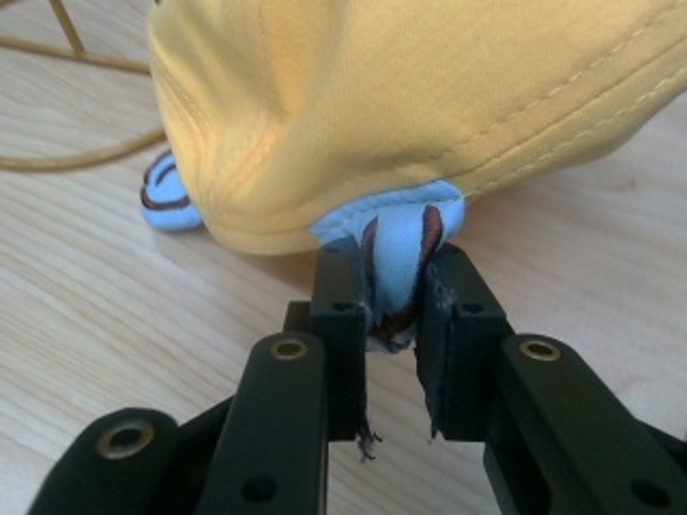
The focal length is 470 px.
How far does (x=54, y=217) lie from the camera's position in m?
0.196

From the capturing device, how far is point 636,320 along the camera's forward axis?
0.184 meters

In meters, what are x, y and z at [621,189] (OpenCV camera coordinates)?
(0.131, -0.032, 0.219)

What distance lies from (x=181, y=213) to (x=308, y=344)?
0.412ft

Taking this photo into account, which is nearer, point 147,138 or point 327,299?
point 327,299

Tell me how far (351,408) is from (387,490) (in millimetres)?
85

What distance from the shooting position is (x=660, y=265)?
0.198 m

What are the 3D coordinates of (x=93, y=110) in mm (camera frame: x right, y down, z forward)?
(-125, -73, 230)

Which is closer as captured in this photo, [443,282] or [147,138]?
[443,282]

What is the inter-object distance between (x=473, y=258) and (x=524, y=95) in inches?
4.07

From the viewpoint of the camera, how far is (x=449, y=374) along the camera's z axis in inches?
3.11

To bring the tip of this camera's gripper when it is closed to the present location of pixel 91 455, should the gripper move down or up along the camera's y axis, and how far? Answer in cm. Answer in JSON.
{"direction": "down", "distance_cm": 1.7}

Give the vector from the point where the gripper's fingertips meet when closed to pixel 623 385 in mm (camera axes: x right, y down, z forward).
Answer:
(94, 40, 58)

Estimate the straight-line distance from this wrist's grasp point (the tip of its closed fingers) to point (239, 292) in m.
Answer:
0.085

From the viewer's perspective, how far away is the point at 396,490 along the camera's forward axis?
0.486 ft

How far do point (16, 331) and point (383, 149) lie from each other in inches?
6.16

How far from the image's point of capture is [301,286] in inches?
7.24

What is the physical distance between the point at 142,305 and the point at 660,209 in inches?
9.01

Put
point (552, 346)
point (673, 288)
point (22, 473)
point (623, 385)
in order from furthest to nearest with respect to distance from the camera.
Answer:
point (673, 288) → point (623, 385) → point (22, 473) → point (552, 346)

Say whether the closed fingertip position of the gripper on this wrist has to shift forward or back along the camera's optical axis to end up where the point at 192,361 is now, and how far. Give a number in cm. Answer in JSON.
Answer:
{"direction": "forward", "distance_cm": 5.4}

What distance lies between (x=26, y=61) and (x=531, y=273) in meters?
0.277

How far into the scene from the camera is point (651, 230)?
208 mm

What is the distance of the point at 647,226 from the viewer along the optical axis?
8.21 inches

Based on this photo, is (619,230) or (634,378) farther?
(619,230)

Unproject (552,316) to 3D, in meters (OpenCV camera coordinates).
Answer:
(0.082, 0.023, 0.183)

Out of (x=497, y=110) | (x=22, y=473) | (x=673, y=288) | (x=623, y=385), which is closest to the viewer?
(x=497, y=110)

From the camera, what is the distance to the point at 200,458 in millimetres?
62
